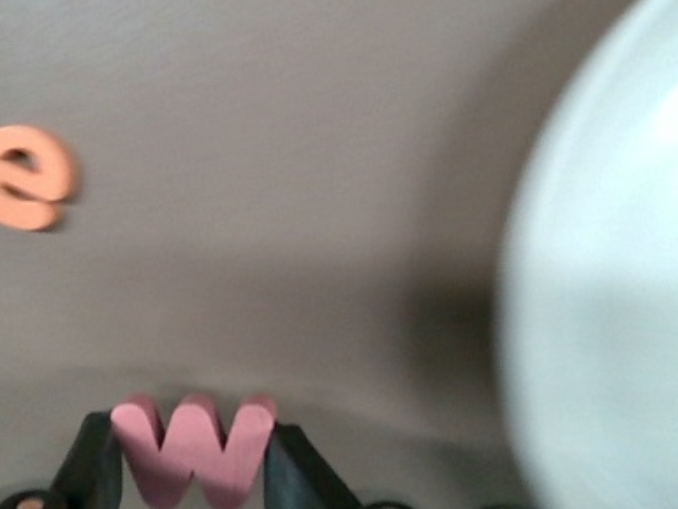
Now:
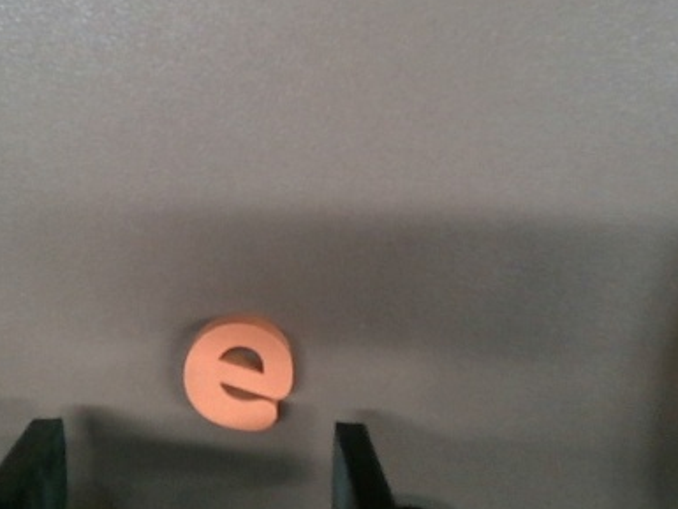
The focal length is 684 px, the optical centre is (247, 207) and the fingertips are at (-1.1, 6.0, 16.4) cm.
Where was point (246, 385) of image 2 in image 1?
[22, 186]
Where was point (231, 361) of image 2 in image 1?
[10, 163]
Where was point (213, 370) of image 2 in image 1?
out of view
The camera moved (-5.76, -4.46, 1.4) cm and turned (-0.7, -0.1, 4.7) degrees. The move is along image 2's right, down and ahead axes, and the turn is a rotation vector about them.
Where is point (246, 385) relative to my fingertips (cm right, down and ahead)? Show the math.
Same point in image 1: (22, 186)
Lens distortion: small
Without the rotation = (22, 186) rotated by (0.7, 0.1, -4.7) degrees = (22, 196)
Disparity in x = 22 - 246 = -224 px
Pixels from centre = 22 - 247 = -225 px
Depth = (focal length · move right - pixels from centre · move ahead) / disparity = (684 · (-5.76) - (-225) · 1.4) / (-224) = (-3939.84 - (-315)) / (-224) = -3624.84 / (-224) = 16.2 cm
Right of the camera = (x - centre x) · depth / focal length = (246 - 247) · 16.2 / 684 = 0.0 cm
Down from the camera = (y - centre y) · depth / focal length = (385 - 207) · 16.2 / 684 = 4.2 cm
Offset = (right, down, depth) - fingertips = (0.0, 4.2, 16.2) - (-1.1, 6.0, 16.4) = (1.1, -1.8, -0.2) cm
Between the fingers? maybe
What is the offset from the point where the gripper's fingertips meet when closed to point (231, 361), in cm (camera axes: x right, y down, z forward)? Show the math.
Same point in image 1: (10, 163)
Lens distortion: small
Without the rotation = (10, 163) rotated by (0.7, 0.1, -4.7) degrees = (8, 174)
Disparity in x = 8 - 231 = -223 px
Pixels from centre = 8 - 247 = -239 px
Depth = (focal length · move right - pixels from centre · move ahead) / disparity = (684 · (-5.76) - (-239) · 1.4) / (-223) = (-3939.84 - (-334.6)) / (-223) = -3605.24 / (-223) = 16.2 cm
Right of the camera = (x - centre x) · depth / focal length = (231 - 247) · 16.2 / 684 = -0.4 cm
Down from the camera = (y - centre y) · depth / focal length = (361 - 207) · 16.2 / 684 = 3.6 cm
Offset = (right, down, depth) - fingertips = (-0.4, 3.6, 16.2) - (-1.1, 6.0, 16.4) = (0.7, -2.4, -0.2) cm
Between the fingers? no
